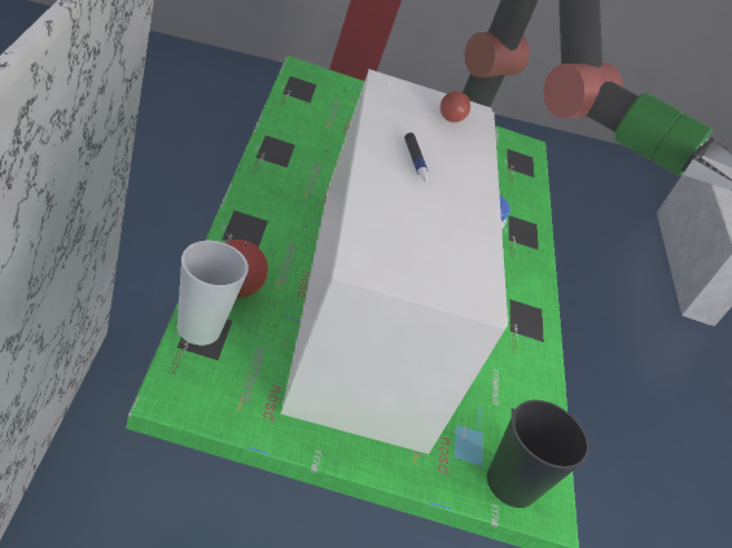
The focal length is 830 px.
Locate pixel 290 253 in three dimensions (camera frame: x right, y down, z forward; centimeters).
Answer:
(-10.4, -2.8, 113.9)

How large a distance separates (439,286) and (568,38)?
473mm

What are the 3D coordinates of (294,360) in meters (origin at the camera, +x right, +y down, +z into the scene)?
(-0.084, 0.103, 0.976)

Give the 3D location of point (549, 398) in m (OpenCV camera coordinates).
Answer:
(0.239, 0.162, 1.087)

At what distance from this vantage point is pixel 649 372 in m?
2.66

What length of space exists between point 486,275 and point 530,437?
21.5 centimetres

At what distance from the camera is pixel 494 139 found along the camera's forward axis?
1089 mm

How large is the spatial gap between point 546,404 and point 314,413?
0.851 ft

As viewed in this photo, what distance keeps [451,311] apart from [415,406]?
0.14 m

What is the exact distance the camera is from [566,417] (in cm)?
93.0

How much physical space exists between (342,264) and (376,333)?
80 mm

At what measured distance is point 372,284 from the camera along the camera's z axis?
80.8 centimetres

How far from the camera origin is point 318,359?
2.856 ft

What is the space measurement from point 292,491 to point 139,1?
1132 millimetres

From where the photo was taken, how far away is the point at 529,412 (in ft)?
3.07

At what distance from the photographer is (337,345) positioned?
854 millimetres

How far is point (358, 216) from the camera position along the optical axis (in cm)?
88.0

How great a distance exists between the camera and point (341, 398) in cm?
90.8
